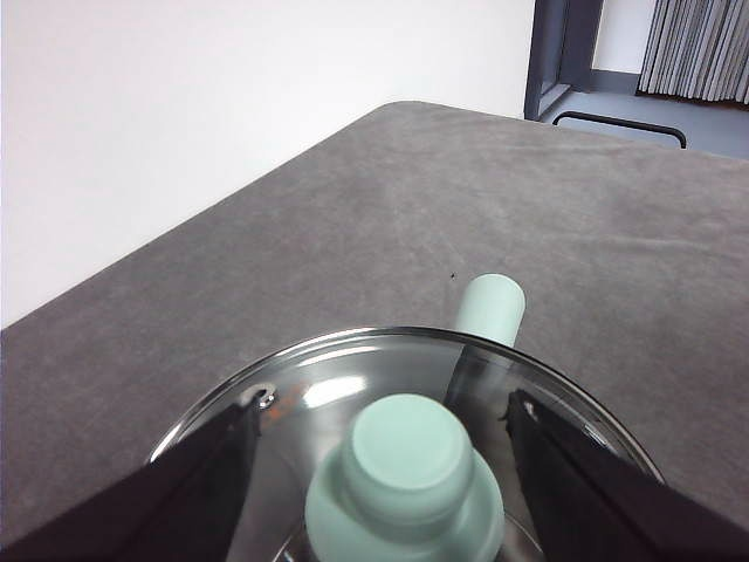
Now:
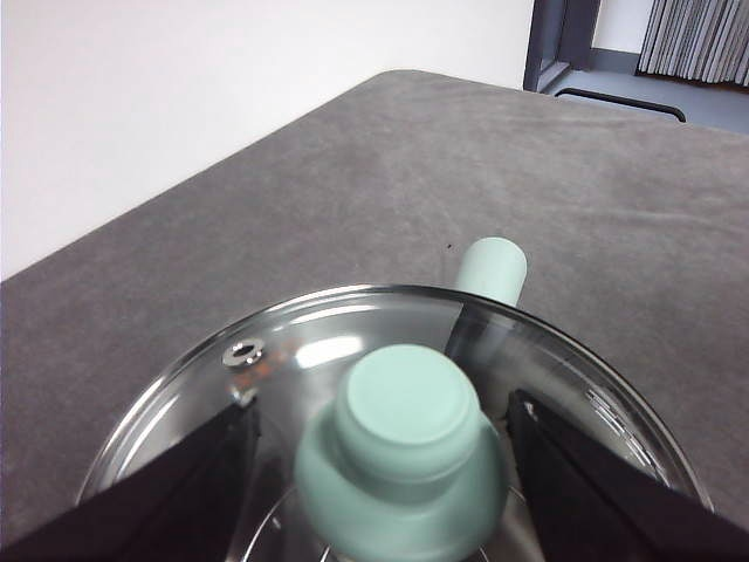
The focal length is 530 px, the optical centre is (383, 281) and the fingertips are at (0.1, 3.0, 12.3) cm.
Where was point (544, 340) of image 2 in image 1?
[540, 379]
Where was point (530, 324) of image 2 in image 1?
[527, 364]
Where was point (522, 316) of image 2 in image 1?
[519, 356]
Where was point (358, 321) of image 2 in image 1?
[364, 361]
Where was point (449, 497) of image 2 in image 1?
[449, 534]
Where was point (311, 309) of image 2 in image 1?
[319, 352]
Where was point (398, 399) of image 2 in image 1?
[400, 446]
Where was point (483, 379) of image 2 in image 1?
[483, 415]
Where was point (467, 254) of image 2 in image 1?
[467, 291]
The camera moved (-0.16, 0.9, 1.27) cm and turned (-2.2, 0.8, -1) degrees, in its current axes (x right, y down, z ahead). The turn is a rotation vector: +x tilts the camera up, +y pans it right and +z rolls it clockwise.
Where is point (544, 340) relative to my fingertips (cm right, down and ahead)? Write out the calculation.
In image 1: (540, 379)
Lens distortion: small
Corrected for the turn = (540, 379) rotated by (2.2, -0.8, 1) degrees = (529, 360)
Disparity in y = 360 - 340 = 20 px
Pixels from centre = 360 - 281 = 79 px
Depth = (focal length * move down - pixels from centre * move ahead) / disparity = (530 * 0.9 - 79 * 1.27) / 20 = (477 - 100.33) / 20 = 376.67 / 20 = 18.8 cm
Right of the camera = (x - centre x) * depth / focal length = (544 - 383) * 18.8 / 530 = 5.7 cm
Down from the camera = (y - centre y) * depth / focal length = (340 - 281) * 18.8 / 530 = 2.1 cm
Offset = (right, down, depth) - fingertips = (5.7, 2.1, 18.8) - (0.1, 3.0, 12.3) = (5.6, -0.9, 6.5) cm
Would closing now pinch that exact spot? no
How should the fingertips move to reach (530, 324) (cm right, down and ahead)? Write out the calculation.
In image 1: (527, 364)
Lens distortion: small
Corrected for the turn = (527, 364) rotated by (2.2, -0.8, 1) degrees = (517, 345)
Disparity in y = 345 - 324 = 21 px
Pixels from centre = 345 - 281 = 64 px
Depth = (focal length * move down - pixels from centre * move ahead) / disparity = (530 * 0.9 - 64 * 1.27) / 21 = (477 - 81.28) / 21 = 395.72 / 21 = 18.8 cm
Right of the camera = (x - centre x) * depth / focal length = (530 - 383) * 18.8 / 530 = 5.2 cm
Down from the camera = (y - centre y) * depth / focal length = (324 - 281) * 18.8 / 530 = 1.5 cm
Offset = (right, down, depth) - fingertips = (5.2, 1.5, 18.8) - (0.1, 3.0, 12.3) = (5.1, -1.5, 6.5) cm
Would closing now pinch that exact spot? no
